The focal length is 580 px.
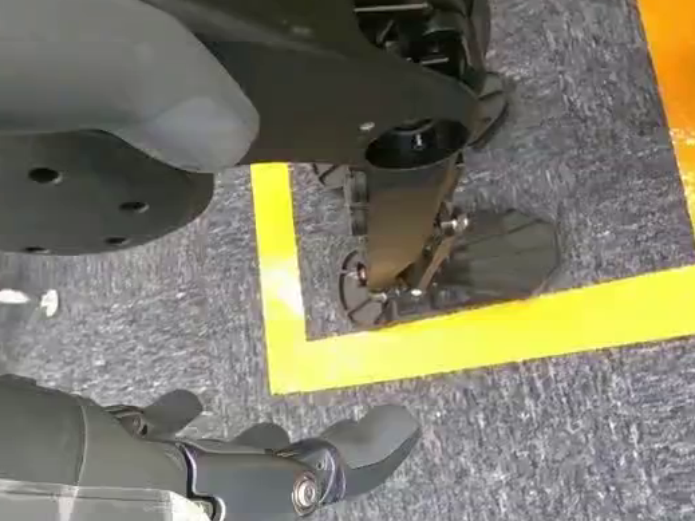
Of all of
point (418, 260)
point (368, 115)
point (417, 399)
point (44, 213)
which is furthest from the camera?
point (417, 399)

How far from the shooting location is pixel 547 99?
0.636 m

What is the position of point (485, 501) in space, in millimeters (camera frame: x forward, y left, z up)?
(578, -132, -235)

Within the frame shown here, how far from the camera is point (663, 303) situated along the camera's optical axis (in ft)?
1.816

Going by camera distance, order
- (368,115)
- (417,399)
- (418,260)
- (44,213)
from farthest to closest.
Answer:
(417,399) > (418,260) > (368,115) > (44,213)

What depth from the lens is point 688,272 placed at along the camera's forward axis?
1.807 ft

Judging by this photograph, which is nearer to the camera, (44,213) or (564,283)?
(44,213)

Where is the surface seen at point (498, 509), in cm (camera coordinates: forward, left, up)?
(57.1, -14.3, -23.9)

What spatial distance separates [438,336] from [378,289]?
0.081 metres

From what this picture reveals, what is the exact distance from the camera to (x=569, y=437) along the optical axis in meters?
0.560

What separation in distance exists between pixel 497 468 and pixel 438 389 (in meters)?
0.093

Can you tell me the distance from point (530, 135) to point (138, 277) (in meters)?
0.567

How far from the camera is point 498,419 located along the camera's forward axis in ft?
1.933

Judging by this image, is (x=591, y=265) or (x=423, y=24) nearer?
(x=423, y=24)

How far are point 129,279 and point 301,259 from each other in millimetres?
304

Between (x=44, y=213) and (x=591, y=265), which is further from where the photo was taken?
(x=591, y=265)

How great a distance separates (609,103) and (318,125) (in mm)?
461

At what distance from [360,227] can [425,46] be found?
178 mm

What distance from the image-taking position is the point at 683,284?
0.551 m

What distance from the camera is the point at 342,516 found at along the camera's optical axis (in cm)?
63.7

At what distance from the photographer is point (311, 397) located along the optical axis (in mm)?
684

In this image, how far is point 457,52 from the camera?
9.96 inches

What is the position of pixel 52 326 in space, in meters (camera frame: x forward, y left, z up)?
(0.911, 0.495, -0.110)
